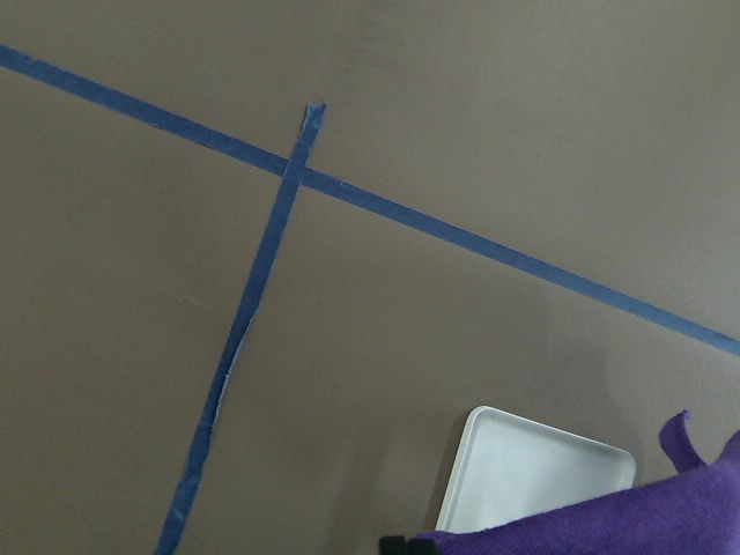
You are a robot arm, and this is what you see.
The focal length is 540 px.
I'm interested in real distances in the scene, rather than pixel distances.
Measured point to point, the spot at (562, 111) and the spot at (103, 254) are 0.275 meters apart.
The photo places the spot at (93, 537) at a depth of 0.252 meters.
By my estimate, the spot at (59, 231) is 0.255 meters from the camera.
